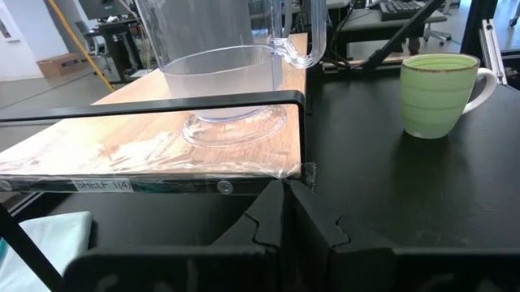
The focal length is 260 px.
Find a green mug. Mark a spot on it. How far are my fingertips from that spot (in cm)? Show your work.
Where the fingertips would meet: pixel (286, 194), depth ≈ 11.0 cm
Green mug: pixel (439, 75), depth ≈ 31.9 cm
Ahead = object depth - fingertip depth = 31.9 - 11.0 = 20.9 cm
Right of the fingertips ≈ 20.8 cm
Down from the fingertips ≈ -10.8 cm
Total distance = sqrt(ahead^2 + right^2 + down^2) = sqrt(20.9^2 + 20.8^2 + (-10.8)^2) = 31.4 cm
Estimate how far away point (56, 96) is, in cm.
392.6
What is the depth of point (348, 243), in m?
0.058
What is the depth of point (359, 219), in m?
0.272
